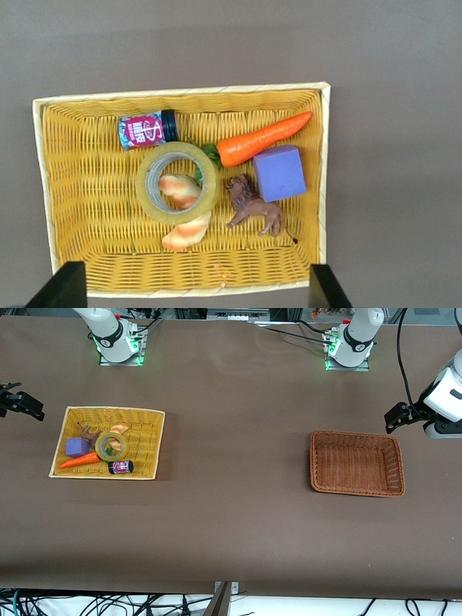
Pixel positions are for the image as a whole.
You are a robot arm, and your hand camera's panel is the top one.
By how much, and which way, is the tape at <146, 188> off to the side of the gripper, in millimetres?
The lateral move that lines the hand up with the tape at <146, 188> is 94 mm left.
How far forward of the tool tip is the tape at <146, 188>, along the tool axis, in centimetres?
Looking down the gripper's axis, the fingertips are behind the tape at <146, 188> by 35.1 cm.
